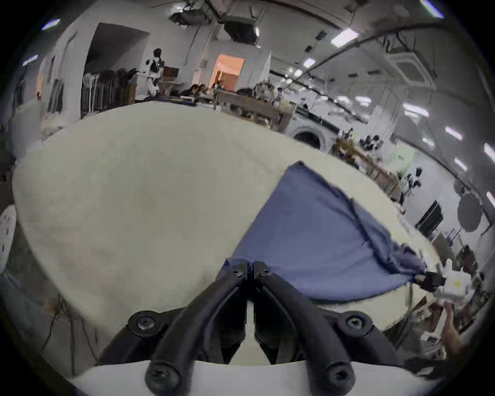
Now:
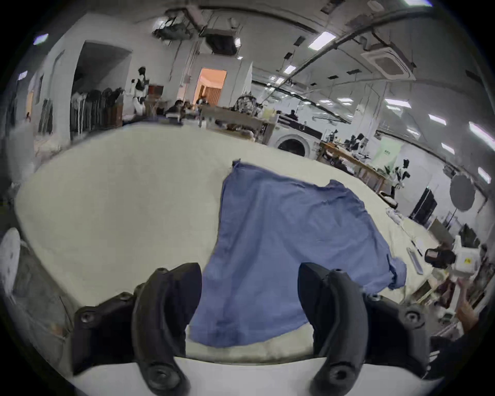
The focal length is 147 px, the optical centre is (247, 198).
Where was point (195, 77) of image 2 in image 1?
[212, 62]
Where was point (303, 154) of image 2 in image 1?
[318, 147]
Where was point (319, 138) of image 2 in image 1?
[335, 134]
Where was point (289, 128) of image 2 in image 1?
[306, 120]
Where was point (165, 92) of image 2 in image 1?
[180, 75]
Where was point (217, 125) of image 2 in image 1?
[232, 111]
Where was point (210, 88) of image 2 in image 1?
[226, 74]
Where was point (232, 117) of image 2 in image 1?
[248, 104]
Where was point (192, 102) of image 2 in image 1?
[208, 85]
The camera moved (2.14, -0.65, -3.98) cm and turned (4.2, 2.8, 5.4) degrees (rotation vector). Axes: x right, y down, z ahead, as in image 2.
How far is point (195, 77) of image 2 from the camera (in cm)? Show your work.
Same point in image 1: (212, 62)
Lens distortion: too large to triangulate
Depth by eye ~ 446.9 cm
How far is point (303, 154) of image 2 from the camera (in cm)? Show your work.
Same point in image 1: (318, 147)
Lens distortion: too large to triangulate
Depth by eye ~ 165.5 cm
